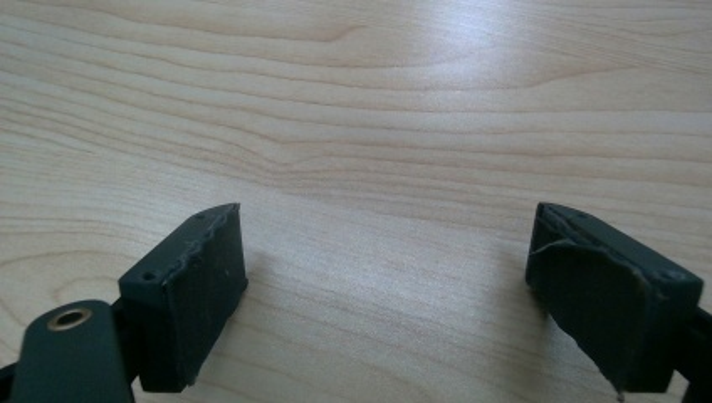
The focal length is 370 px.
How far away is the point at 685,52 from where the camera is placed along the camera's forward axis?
149 millimetres

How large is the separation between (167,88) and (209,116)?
24 mm

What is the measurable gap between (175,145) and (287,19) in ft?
0.248

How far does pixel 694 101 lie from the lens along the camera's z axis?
13.7 cm

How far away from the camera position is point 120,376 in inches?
1.92

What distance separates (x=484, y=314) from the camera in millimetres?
102

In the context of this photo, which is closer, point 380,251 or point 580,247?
point 580,247

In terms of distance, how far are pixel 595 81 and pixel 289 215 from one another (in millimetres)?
129

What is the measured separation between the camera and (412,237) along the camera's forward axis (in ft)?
0.369

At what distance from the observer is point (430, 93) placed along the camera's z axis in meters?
0.139

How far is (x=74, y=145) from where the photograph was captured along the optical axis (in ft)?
0.425

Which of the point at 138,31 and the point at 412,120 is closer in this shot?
the point at 412,120

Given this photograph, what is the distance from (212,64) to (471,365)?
0.143m

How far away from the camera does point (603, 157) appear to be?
126 mm

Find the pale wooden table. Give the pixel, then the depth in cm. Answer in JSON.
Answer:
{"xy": [351, 108], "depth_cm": 13.6}

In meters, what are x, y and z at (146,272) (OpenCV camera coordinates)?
(-0.036, 0.012, 0.063)

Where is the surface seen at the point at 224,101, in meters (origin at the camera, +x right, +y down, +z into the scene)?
(-0.050, -0.039, 0.138)

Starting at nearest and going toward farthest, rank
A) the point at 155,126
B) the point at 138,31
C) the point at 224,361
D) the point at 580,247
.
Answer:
the point at 580,247, the point at 224,361, the point at 155,126, the point at 138,31
